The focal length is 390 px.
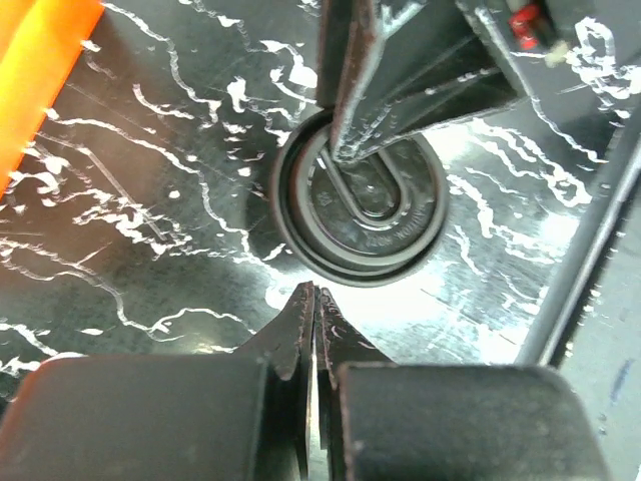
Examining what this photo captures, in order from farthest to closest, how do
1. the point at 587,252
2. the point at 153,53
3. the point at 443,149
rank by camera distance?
1. the point at 587,252
2. the point at 443,149
3. the point at 153,53

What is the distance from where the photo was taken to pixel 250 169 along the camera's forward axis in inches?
10.63

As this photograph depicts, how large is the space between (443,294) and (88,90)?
0.935ft

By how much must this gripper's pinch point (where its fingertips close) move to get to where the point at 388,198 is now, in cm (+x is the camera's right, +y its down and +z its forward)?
(3.2, -4.0, 3.0)

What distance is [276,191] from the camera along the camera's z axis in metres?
0.177

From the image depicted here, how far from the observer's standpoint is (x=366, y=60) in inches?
4.48

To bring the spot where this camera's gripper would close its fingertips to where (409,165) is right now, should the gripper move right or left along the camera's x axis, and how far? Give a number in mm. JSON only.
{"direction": "right", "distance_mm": 42}

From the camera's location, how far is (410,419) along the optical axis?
0.144ft

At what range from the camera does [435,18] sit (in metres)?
0.115

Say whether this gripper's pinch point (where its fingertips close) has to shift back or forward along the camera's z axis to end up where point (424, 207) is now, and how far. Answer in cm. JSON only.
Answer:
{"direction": "forward", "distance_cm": 2.8}

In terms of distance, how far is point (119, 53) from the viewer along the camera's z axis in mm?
251

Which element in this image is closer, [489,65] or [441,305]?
[489,65]

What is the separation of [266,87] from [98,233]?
149mm

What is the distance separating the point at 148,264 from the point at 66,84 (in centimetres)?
12.5

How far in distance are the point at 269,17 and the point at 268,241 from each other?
0.514 ft

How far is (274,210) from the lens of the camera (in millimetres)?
179

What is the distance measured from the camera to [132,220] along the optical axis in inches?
10.01

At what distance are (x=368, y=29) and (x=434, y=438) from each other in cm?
10.2

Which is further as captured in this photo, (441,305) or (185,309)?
(441,305)

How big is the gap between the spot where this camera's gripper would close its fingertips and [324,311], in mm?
37

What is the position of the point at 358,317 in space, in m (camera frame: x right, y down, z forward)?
(0.010, 0.020, 0.107)

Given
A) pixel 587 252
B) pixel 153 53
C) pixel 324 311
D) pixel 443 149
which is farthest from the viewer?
pixel 587 252

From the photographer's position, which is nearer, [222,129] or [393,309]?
[222,129]

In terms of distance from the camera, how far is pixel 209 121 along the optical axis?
0.264 metres

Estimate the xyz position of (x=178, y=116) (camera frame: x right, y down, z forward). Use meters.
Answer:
(-0.096, -0.085, 0.260)

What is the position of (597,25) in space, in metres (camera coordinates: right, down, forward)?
(0.235, -0.187, 0.330)

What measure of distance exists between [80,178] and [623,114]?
1.424 feet
